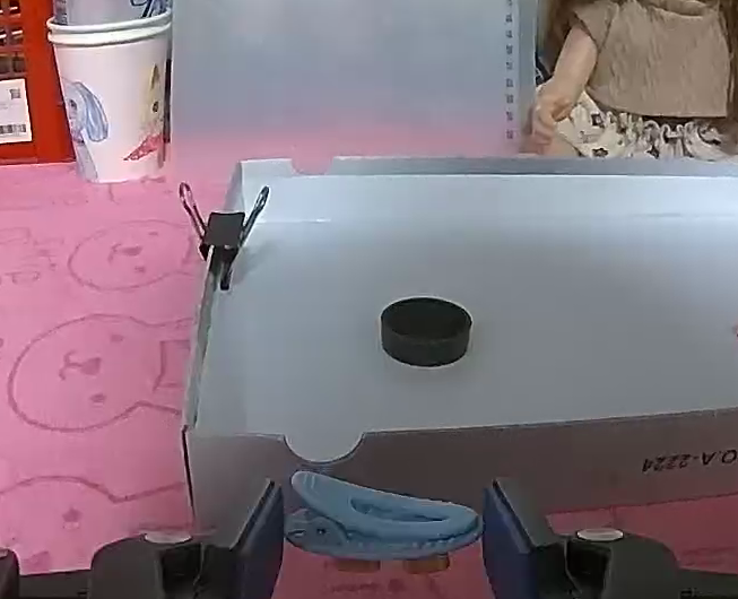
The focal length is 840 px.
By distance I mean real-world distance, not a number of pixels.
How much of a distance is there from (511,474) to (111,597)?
0.536 ft

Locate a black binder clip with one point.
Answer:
[224,240]

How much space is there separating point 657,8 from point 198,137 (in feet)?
0.963

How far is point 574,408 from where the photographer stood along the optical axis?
28.8 centimetres

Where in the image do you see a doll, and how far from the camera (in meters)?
(663, 26), 0.484 meters

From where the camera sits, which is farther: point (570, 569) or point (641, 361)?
point (641, 361)

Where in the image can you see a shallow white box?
[618, 460]

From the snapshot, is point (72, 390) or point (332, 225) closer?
point (72, 390)

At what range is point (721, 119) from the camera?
503mm

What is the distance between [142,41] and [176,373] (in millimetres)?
241

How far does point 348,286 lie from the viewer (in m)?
0.361

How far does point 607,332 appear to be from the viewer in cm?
33.1

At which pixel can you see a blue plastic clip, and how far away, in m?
(380, 524), 0.157 m

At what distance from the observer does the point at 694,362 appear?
1.023 ft

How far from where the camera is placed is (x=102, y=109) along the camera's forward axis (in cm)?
47.1

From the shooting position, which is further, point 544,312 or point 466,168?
point 466,168

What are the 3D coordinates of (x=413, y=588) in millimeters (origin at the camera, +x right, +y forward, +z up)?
(12, 216, -77)

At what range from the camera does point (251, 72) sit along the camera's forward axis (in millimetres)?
494

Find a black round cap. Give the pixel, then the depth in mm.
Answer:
(425, 332), 311 mm

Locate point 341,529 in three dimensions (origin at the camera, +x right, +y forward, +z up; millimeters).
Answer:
(-5, 158, -44)

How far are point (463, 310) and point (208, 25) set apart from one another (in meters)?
0.261

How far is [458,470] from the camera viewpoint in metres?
0.229
